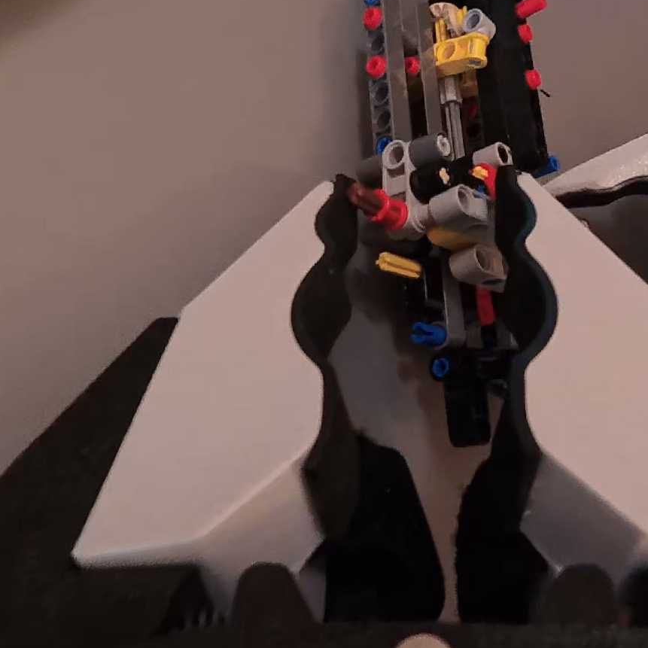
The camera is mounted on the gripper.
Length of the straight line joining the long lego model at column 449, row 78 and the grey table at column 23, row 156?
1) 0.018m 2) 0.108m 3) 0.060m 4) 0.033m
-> 2
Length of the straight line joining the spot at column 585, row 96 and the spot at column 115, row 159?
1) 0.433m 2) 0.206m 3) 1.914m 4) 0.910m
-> 2
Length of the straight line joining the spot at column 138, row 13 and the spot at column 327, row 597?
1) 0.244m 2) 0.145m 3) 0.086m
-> 2
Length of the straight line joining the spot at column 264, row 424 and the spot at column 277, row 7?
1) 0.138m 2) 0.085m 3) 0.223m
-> 1
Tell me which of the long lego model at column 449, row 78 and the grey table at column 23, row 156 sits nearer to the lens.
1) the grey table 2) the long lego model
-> 1
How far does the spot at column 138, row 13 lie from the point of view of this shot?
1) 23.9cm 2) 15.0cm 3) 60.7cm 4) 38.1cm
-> 2
